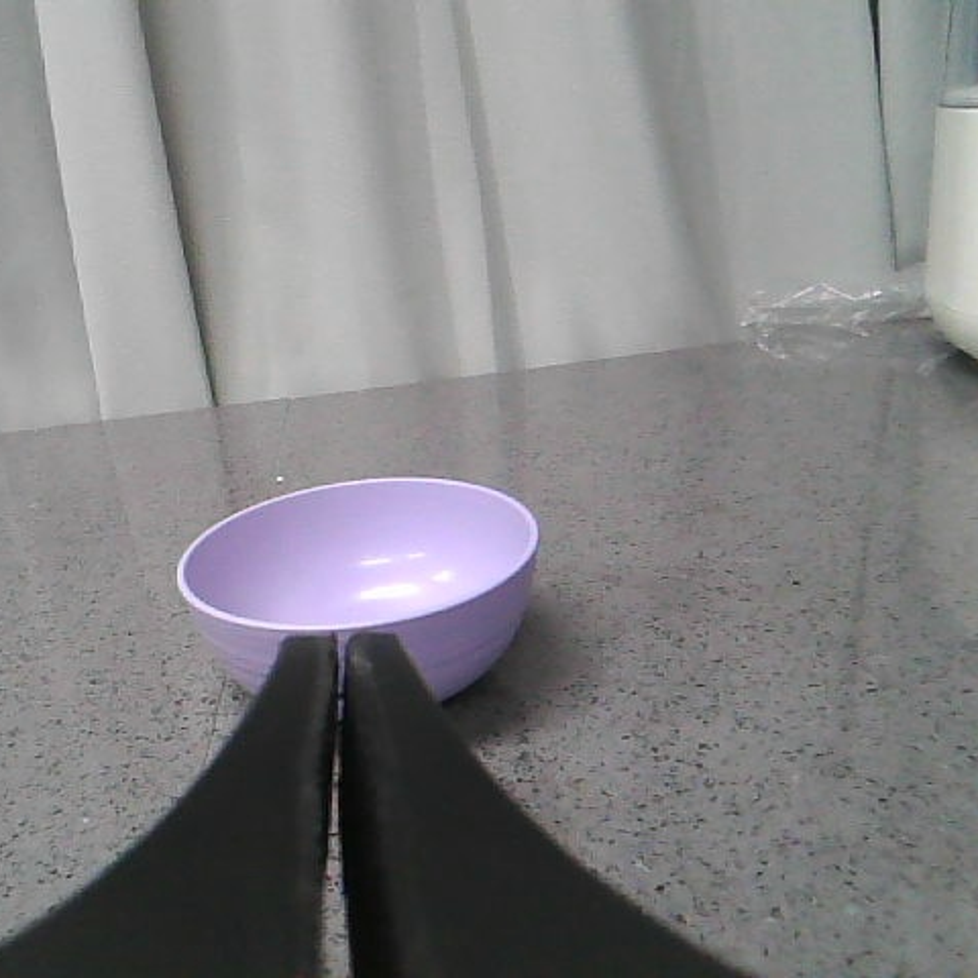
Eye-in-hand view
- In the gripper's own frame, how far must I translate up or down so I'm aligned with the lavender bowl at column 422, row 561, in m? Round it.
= down: 0.12
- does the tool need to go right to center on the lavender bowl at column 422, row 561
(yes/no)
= Yes.
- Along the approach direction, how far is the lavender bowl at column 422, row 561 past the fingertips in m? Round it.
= 0.27
